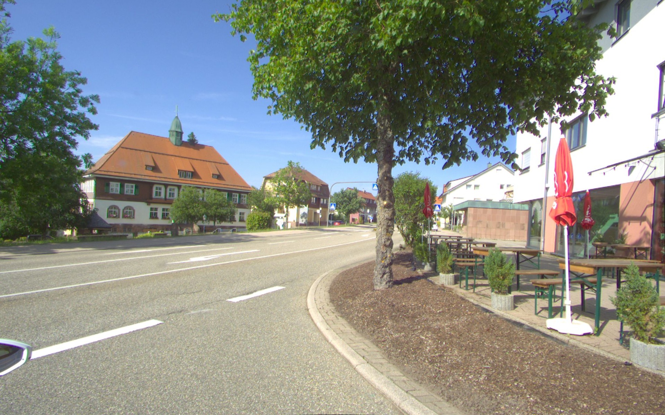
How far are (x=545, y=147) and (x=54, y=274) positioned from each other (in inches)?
778

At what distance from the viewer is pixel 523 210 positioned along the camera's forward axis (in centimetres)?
3102

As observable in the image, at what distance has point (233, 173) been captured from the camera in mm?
70757

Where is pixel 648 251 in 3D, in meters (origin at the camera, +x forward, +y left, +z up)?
(8.46, -7.86, -0.91)

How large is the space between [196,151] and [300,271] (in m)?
65.6

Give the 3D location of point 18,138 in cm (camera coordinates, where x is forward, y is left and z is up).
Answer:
(1449, 1340, 310)

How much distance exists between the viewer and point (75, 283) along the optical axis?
736 centimetres

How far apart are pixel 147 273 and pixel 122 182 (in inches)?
2157

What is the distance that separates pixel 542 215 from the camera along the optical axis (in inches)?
637

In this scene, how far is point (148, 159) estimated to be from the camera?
59.2 meters

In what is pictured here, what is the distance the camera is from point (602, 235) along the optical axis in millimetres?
10609

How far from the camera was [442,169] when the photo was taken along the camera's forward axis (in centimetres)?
754

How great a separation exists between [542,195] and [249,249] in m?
14.1

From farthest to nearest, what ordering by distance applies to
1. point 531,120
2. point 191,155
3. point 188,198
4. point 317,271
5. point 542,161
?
point 191,155 → point 188,198 → point 542,161 → point 317,271 → point 531,120

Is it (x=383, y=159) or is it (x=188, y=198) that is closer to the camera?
(x=383, y=159)

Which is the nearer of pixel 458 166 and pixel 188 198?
pixel 458 166

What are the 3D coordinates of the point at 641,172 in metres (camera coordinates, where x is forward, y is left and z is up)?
(9.30, -8.44, 1.10)

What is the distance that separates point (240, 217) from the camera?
7334 centimetres

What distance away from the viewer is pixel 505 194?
168 ft

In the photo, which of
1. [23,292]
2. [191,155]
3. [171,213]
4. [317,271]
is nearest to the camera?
[23,292]

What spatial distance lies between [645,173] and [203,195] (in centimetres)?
5488

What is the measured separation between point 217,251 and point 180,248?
198 cm

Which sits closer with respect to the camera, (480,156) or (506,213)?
(480,156)
